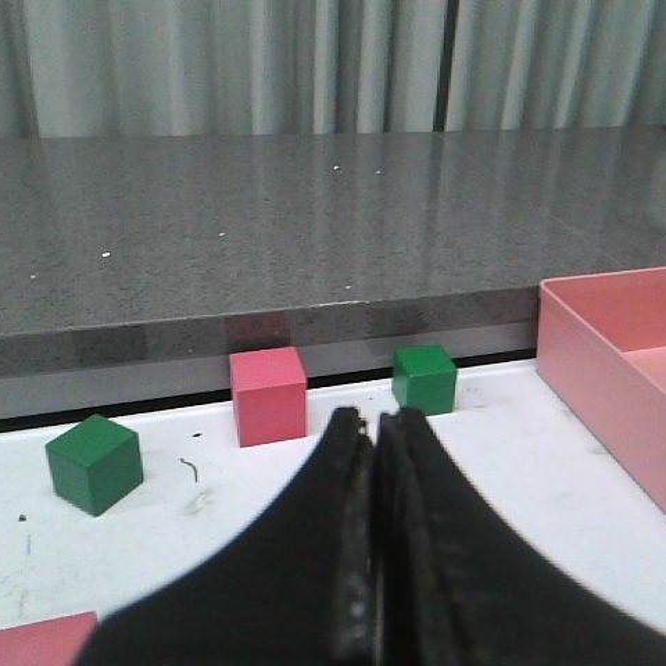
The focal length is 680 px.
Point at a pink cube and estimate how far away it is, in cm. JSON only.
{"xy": [268, 378], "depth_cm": 58.4}
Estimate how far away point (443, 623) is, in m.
0.065
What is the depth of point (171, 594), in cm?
6.4
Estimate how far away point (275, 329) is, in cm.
63.4
